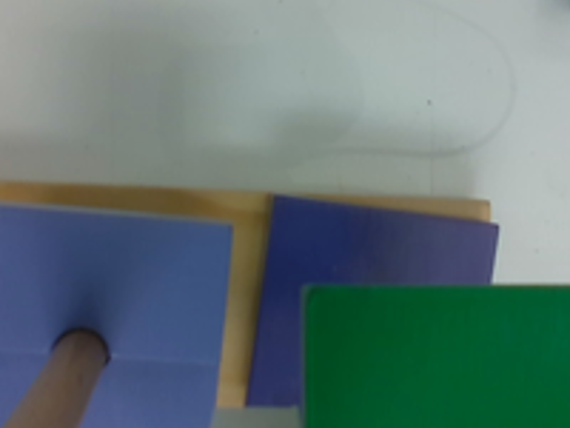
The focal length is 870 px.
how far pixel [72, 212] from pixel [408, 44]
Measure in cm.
~15.6 centimetres

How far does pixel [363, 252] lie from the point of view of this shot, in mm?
~298 millimetres

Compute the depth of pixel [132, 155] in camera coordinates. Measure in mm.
~325 millimetres

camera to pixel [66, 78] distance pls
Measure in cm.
~32.2 centimetres

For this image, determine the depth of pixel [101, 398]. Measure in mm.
~247 millimetres

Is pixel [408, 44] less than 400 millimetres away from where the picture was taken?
yes

